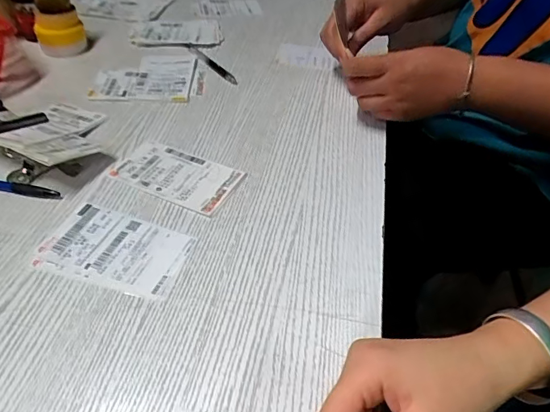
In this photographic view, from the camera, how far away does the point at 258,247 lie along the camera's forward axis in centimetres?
41.6

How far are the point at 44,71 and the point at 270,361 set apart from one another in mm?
539

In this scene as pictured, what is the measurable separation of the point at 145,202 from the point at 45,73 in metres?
0.322

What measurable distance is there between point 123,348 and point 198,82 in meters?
0.400

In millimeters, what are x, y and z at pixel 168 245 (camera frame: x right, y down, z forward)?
(-99, 37, 412)

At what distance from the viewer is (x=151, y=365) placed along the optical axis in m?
0.330

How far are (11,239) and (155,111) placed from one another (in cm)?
23.7

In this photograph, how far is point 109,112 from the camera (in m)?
0.555

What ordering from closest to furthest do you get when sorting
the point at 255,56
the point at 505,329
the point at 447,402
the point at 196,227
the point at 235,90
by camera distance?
the point at 447,402
the point at 505,329
the point at 196,227
the point at 235,90
the point at 255,56

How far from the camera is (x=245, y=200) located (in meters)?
0.459

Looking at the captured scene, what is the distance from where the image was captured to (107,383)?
31.8 cm

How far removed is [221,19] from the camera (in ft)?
2.547

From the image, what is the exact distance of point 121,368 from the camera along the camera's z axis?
12.86 inches

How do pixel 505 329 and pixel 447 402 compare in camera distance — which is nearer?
pixel 447 402

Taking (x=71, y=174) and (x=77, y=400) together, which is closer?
(x=77, y=400)

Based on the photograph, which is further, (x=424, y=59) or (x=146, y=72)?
(x=146, y=72)

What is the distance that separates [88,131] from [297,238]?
0.283 meters

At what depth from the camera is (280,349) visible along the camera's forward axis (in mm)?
345

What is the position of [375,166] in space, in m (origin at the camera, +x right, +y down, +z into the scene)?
(0.116, -0.046, 0.512)

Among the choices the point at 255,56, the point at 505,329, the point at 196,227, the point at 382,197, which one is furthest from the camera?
the point at 255,56

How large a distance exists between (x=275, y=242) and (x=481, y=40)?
1.473ft

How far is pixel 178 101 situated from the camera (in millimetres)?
586

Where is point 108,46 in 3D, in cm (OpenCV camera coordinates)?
(-25.9, -24.8, 69.0)
